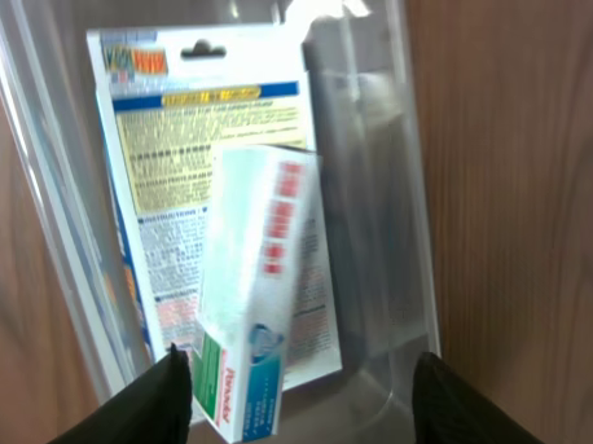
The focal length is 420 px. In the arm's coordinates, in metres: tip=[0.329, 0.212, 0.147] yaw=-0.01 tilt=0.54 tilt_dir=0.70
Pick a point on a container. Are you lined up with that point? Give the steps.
Container: at (347, 413)
Where the gripper would land: (193, 275)
Error right in the image: about 0.108 m
Error up in the image: about -0.111 m
Image right, in the arm's axes = (cos(yaw), sin(yaw)) = (cos(-0.01), sin(-0.01)) = (1.000, -0.010)
Image up, in the arm's axes = (-sin(yaw), cos(yaw)) = (0.010, 1.000)
Move = error right * image right + error up * image up = 0.108 * (1.000, -0.010) + (-0.111) * (0.010, 1.000) = (0.107, -0.112) m
Goal = tip + move = (0.329, 0.212) + (0.107, -0.112) = (0.436, 0.100) m
Distance to move = sqrt(0.107^2 + (-0.112)^2) = 0.155 m
Lined up (within 0.02 m)? 0.155 >= 0.02, so no
